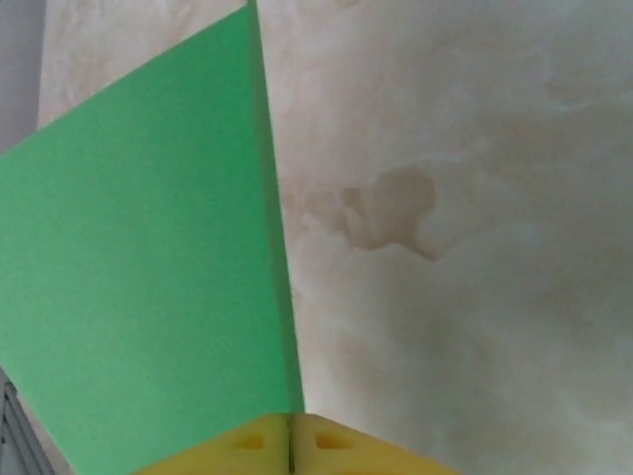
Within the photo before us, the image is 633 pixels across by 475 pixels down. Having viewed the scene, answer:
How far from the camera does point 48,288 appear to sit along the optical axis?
0.107 m

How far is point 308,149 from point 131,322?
118mm

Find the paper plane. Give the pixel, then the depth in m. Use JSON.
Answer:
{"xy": [147, 273], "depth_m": 0.102}

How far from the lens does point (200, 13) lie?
0.280 m

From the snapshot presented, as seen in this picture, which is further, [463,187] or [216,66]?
[463,187]

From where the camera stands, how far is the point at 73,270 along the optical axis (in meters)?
0.105

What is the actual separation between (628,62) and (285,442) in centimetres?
11.0

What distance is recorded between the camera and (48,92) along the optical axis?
523 millimetres

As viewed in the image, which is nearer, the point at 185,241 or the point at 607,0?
the point at 185,241

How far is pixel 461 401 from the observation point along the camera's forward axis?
0.153 m

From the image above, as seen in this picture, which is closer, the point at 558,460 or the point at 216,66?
the point at 216,66

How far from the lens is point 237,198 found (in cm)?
9.5

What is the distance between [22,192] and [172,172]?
0.104ft

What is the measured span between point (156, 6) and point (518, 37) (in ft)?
0.828

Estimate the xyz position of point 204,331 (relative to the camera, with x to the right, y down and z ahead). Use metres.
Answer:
(-0.022, 0.018, 0.105)

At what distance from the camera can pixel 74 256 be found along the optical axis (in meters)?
0.104

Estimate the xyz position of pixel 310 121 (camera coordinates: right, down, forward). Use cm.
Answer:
(-0.3, -4.4, 20.8)

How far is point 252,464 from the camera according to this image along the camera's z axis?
72 millimetres
